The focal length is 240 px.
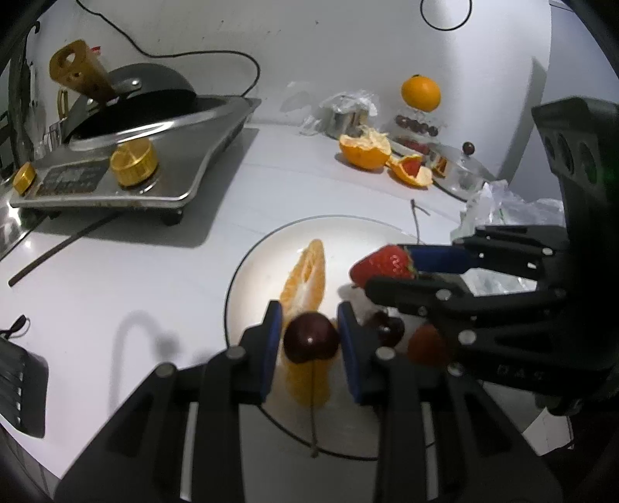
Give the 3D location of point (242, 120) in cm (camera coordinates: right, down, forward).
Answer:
(-8.3, -16.4, 26.0)

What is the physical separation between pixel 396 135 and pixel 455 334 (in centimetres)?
54.1

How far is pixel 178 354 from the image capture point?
0.13 metres

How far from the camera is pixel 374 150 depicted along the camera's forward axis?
0.34 m

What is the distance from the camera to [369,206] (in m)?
0.30

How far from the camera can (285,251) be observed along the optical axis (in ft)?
0.58

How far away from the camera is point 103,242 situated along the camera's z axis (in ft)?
0.58

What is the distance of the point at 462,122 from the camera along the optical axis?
0.57 meters

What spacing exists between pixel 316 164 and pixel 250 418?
36.2cm

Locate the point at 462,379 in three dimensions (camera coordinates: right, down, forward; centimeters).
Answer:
(5.1, 4.3, 5.7)

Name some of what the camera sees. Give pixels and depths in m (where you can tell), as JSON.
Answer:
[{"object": "orange segment", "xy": [306, 274], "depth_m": 0.150}, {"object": "glass lid", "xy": [464, 170]}, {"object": "white plate", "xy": [255, 271], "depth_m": 0.154}, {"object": "dark cherry", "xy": [312, 337], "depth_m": 0.103}]

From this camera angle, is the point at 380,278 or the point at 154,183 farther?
the point at 154,183

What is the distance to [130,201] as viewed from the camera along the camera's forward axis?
14.0 cm

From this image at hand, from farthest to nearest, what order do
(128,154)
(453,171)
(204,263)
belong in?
(453,171) → (204,263) → (128,154)

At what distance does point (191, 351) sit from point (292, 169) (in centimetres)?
29.1

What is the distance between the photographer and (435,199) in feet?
1.18

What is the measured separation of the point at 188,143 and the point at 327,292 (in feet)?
0.59

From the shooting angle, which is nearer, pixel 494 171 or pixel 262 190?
pixel 262 190
